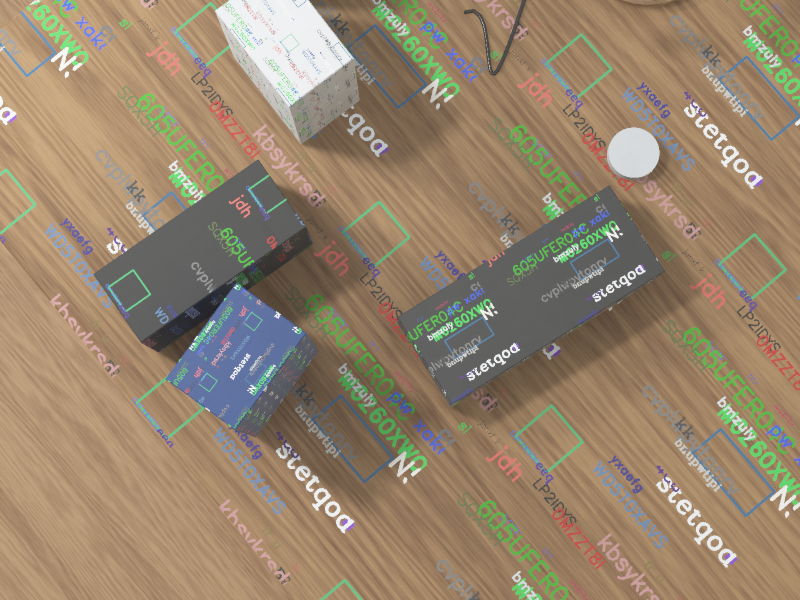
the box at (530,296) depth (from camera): 1.46 m
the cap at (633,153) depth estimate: 1.51 m
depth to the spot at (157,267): 1.41 m
